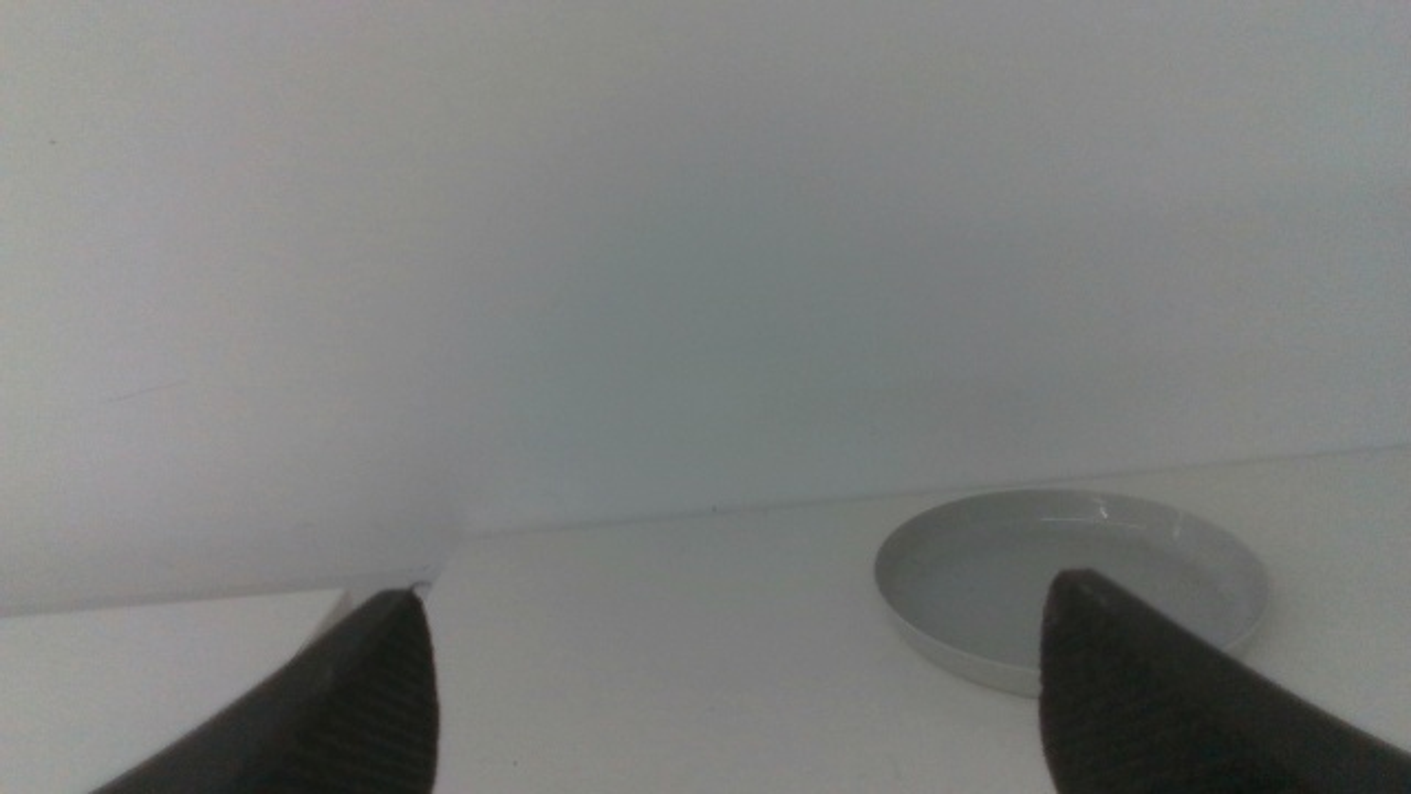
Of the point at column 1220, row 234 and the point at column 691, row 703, the point at column 1220, row 234 is higher.
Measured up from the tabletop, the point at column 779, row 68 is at 27 centimetres.
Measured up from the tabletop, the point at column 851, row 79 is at 26 centimetres.
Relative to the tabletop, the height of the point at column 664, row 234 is 19 centimetres.
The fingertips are 21 centimetres off the tabletop.
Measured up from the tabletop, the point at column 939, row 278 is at 14 centimetres.
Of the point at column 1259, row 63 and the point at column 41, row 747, the point at column 1259, row 63 is higher.
